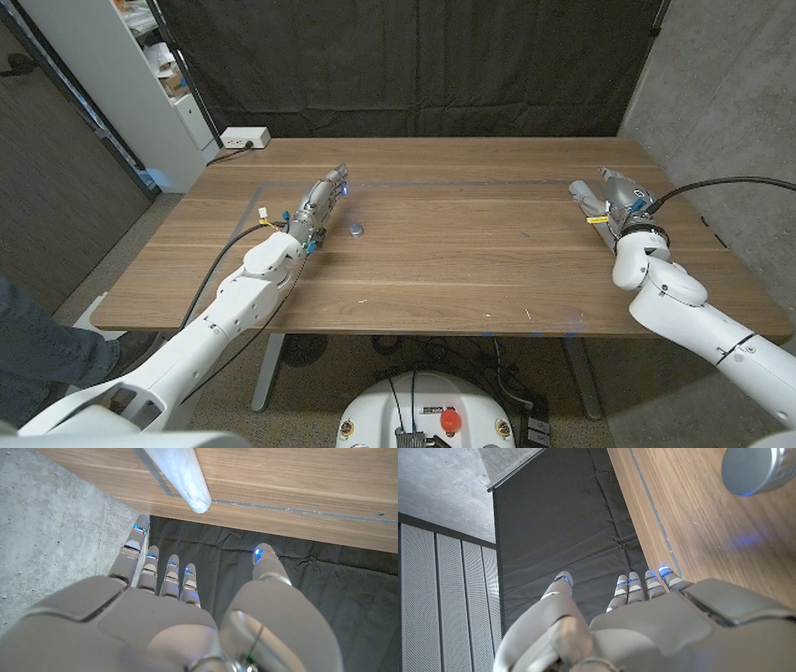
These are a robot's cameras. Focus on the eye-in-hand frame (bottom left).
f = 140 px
Question: Is pixel <352, 617> located more distant from the camera compared to the wrap at <180, 476>?
Answer: yes

Question: Report the point-to-point distance between the wrap at <180, 476> and pixel <128, 485>. Tell me briefly.
Answer: About 23.6 cm.

Question: Roughly how far is pixel <181, 554> from pixel <336, 600> in the actual scene? Answer in a sentence.
Answer: It's about 74.6 cm.

Question: I want to know how far pixel <336, 600> is from the camera. Answer in a sentence.
Answer: Its depth is about 63.2 cm.

Question: Guess how far pixel <181, 554> is from the lens. Tell me briefly.
Answer: About 70.4 cm from the camera.

Question: Distance of pixel <349, 496> from the lens? Tell me briefly.
Answer: Depth: 21.5 cm.

